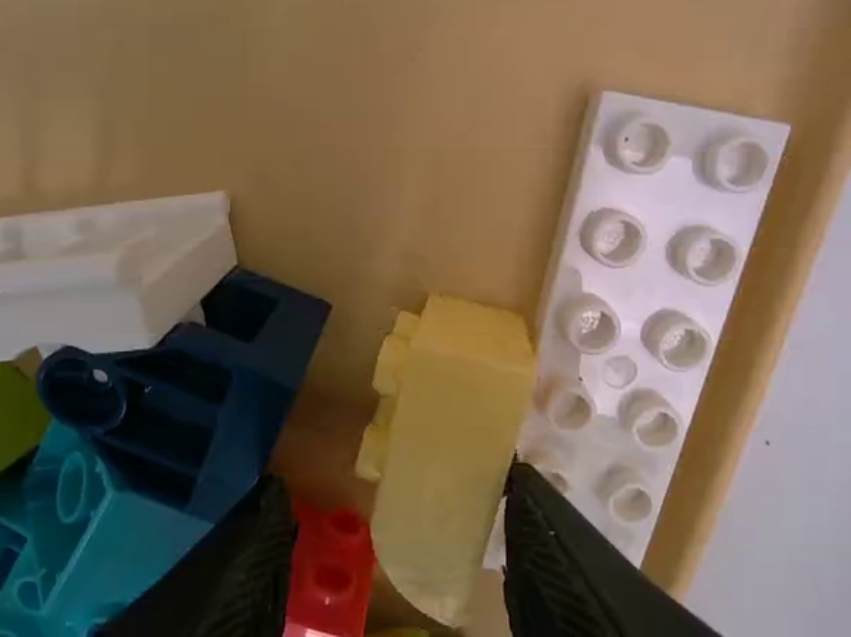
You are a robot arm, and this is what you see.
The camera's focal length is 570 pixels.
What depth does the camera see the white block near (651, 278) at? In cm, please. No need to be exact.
10 cm
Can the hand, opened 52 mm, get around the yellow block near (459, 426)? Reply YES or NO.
YES
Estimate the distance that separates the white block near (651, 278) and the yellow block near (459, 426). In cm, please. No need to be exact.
5 cm
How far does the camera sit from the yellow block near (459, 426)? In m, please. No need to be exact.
0.09 m
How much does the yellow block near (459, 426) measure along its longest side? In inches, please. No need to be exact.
2 in
